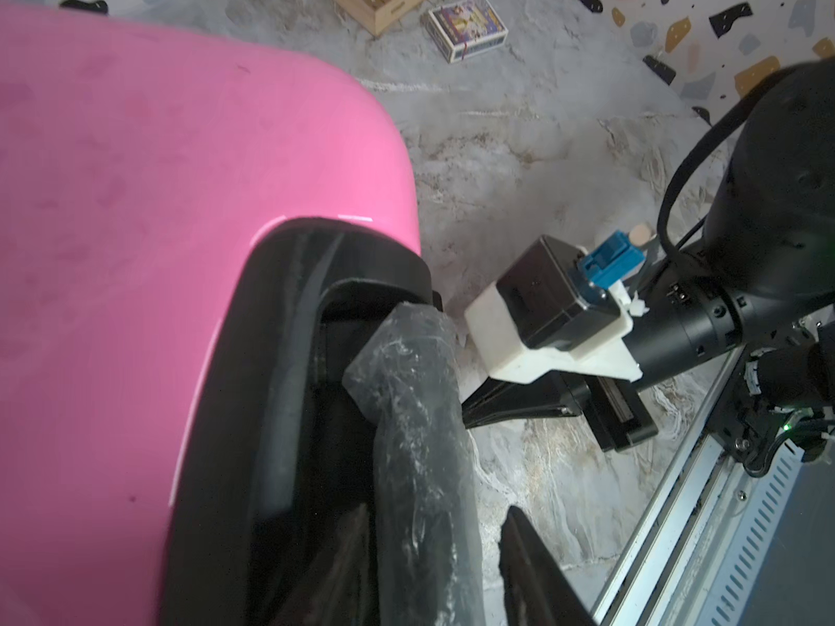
Prompt: Which way should you move, and how far in each direction, so you point directly at the plastic-wrapped black handle located at 417,405?
Response: Left by 0.5 centimetres, up by 2.5 centimetres

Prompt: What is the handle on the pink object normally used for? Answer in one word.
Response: Gripping

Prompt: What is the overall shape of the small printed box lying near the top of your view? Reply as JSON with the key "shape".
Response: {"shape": "rectangular"}

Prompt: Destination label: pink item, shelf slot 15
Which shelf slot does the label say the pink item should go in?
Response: Shelf slot 15

Prompt: How far ahead along the tool axis is the plastic-wrapped black handle located at 417,405 from the TCP?
Response: 1.5 centimetres

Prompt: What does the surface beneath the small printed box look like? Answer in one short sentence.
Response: It is a grey, marble-patterned surface.

